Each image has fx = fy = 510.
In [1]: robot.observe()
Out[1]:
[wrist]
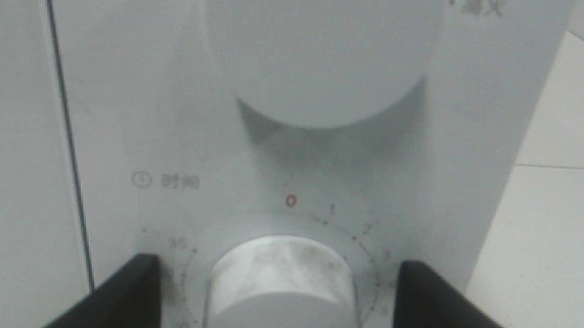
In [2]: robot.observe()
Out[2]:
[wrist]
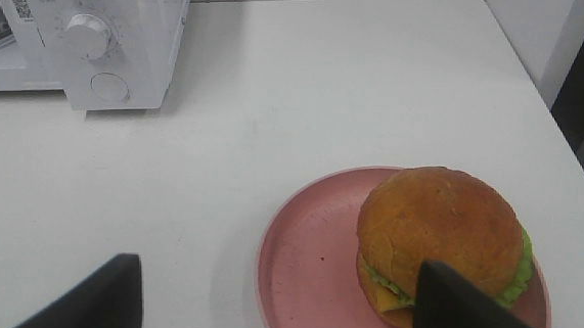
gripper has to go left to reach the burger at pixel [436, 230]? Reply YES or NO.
NO
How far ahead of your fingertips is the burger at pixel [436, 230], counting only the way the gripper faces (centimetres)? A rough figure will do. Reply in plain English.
Around 13 cm forward.
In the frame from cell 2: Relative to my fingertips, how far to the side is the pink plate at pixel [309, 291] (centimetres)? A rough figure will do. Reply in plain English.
That's 2 cm right.
